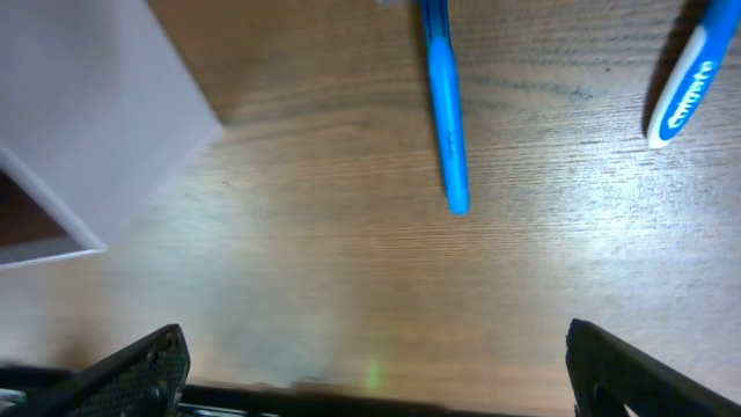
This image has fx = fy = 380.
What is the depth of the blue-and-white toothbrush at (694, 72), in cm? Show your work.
Actual span: about 1.3 cm
Edges: (676, 64), (711, 81)
Span in pixels = sqrt((711 - 676)^2 + (81 - 64)^2) = 39 px
Depth = focal length * actual span / span in pixels = 380 * 1.3 / 39 = 12.7 cm
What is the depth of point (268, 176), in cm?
21.9
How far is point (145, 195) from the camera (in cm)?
15.0
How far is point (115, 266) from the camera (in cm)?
31.9
